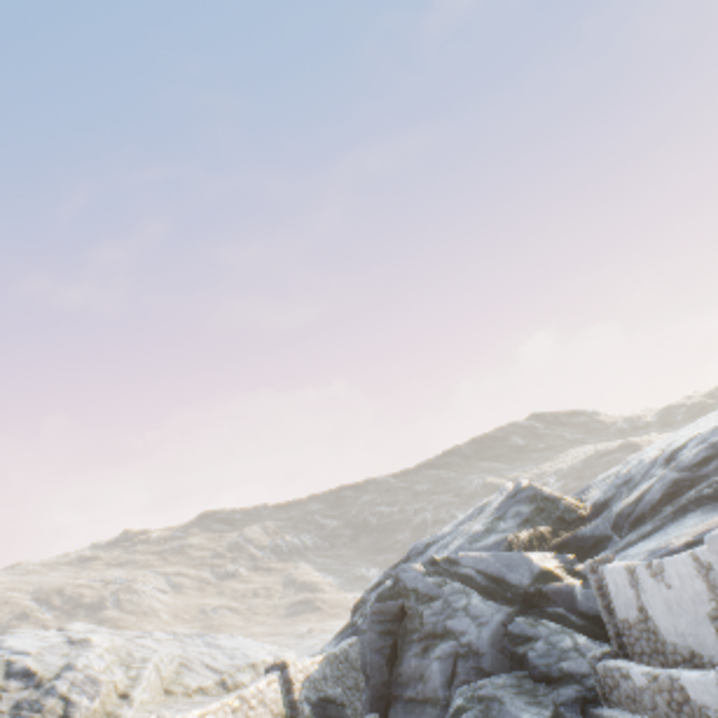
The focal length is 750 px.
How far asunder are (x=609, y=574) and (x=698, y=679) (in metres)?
4.85

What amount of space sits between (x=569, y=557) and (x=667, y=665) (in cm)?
699

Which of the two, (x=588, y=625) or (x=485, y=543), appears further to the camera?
(x=485, y=543)

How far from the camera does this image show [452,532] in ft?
104

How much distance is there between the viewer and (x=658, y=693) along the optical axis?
15.3 m

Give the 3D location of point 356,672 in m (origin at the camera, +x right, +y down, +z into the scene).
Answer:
(0.11, 10.09, 24.81)

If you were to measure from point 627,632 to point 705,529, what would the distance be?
18.7 ft

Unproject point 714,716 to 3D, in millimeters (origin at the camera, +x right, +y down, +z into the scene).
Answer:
(6485, 6466, 13326)

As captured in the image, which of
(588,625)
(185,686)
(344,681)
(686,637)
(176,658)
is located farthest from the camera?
(176,658)

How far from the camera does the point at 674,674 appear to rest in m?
14.6

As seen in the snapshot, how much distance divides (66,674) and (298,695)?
7.52 m

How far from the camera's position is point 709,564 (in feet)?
45.7

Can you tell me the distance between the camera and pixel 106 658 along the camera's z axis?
25168 mm

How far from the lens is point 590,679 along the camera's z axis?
1868cm

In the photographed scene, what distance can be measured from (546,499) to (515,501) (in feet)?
4.92

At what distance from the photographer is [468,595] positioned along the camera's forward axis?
73.2 ft

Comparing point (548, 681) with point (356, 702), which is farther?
point (356, 702)

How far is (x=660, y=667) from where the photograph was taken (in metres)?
16.9

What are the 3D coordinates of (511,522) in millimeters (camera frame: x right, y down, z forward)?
(6033, 6329, 28792)

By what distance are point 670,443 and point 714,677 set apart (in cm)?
2135

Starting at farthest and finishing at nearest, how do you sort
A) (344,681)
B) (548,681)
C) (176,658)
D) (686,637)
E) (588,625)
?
(176,658)
(344,681)
(588,625)
(548,681)
(686,637)

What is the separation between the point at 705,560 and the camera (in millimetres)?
14051

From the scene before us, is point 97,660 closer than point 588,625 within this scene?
No
